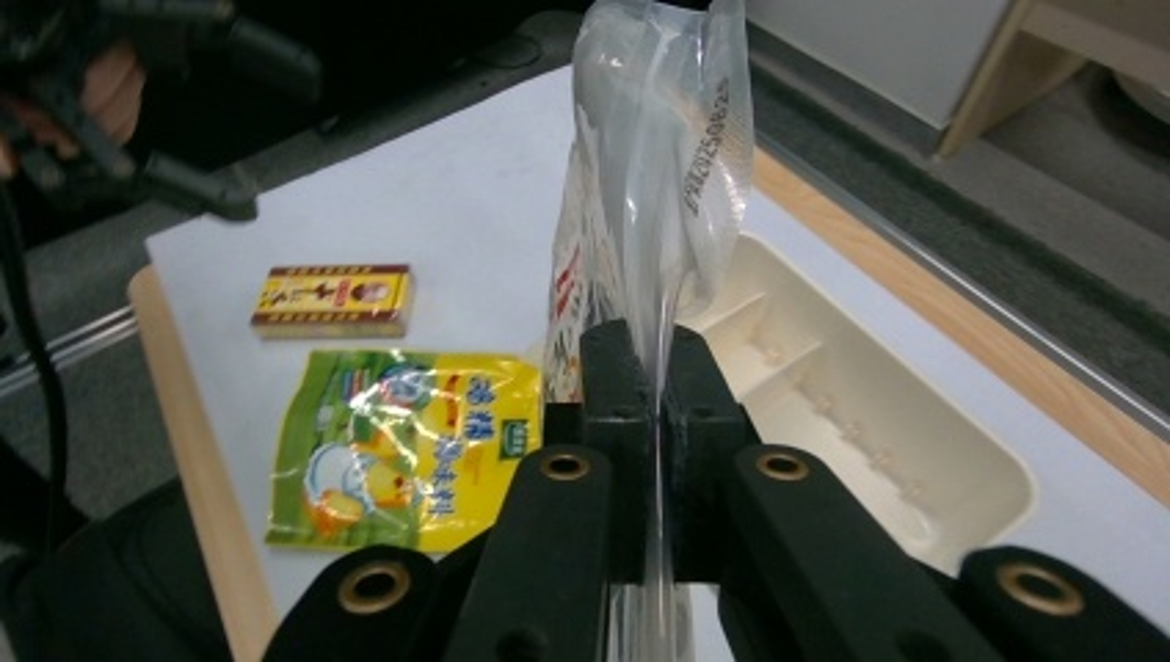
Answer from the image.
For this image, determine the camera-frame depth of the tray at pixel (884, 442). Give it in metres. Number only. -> 0.383
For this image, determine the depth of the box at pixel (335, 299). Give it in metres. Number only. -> 0.479
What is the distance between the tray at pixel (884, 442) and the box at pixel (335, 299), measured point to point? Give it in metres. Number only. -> 0.415
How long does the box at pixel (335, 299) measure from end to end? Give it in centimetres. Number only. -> 12.5
